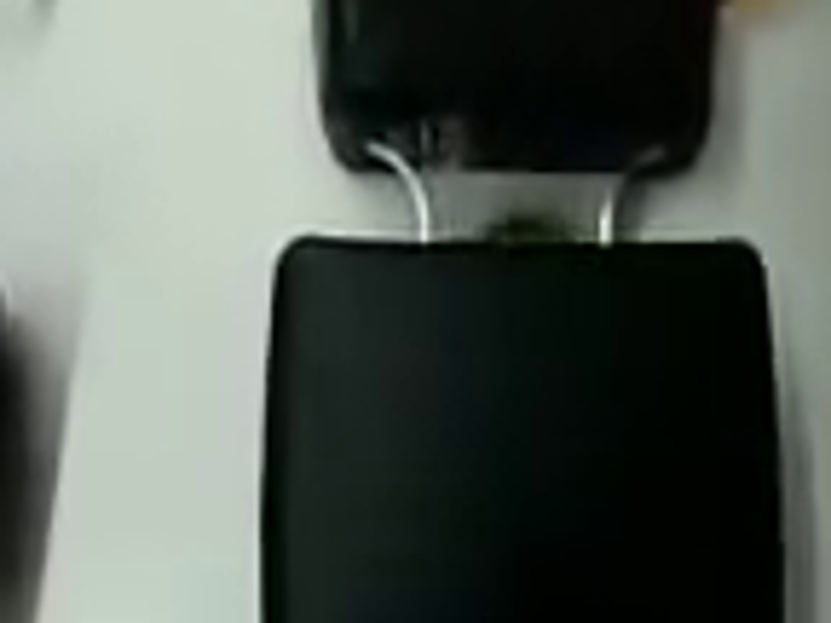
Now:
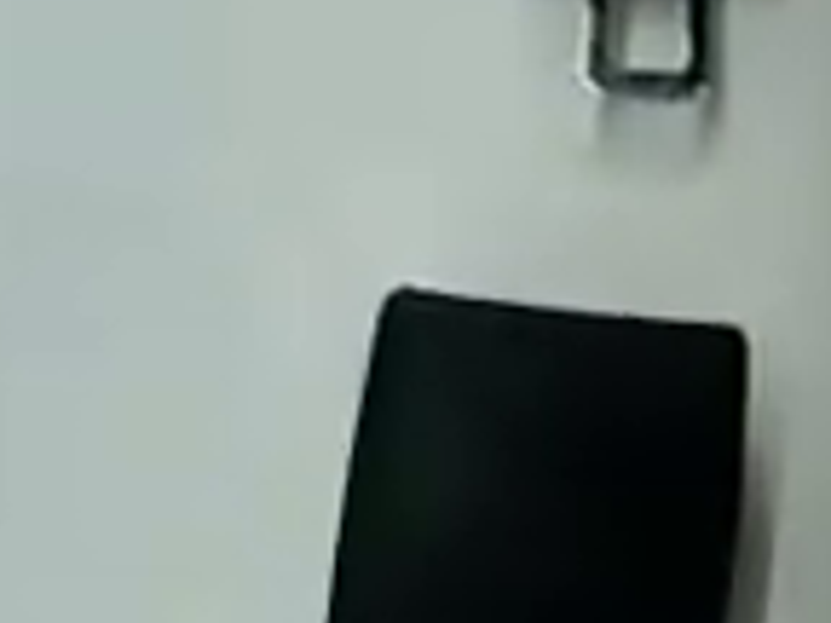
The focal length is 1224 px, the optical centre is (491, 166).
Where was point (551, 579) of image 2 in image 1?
out of view
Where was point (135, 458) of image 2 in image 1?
out of view
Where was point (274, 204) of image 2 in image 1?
out of view
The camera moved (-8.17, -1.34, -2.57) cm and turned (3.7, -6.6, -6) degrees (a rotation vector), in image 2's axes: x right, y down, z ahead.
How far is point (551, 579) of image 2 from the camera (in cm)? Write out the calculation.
Same point in image 1: out of view, so can't triangulate
Depth by eye ≈ 14.0 cm
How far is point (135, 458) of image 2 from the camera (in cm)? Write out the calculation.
Same point in image 1: out of view, so can't triangulate
Depth by eye ≈ 18.1 cm
